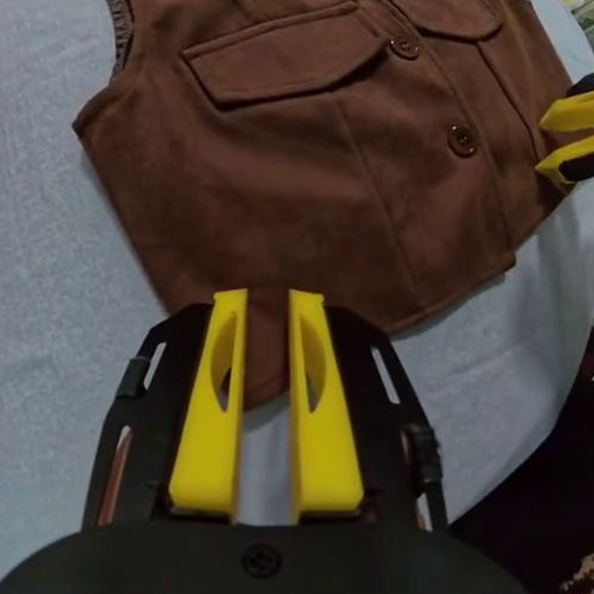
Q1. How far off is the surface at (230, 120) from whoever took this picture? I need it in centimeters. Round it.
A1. 18

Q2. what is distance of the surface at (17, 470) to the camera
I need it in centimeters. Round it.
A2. 16

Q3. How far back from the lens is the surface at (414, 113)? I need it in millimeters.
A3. 206

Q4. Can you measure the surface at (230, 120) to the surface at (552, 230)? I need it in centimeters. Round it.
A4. 30

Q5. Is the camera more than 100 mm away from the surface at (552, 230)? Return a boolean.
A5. True

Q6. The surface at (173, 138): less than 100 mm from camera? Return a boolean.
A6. False

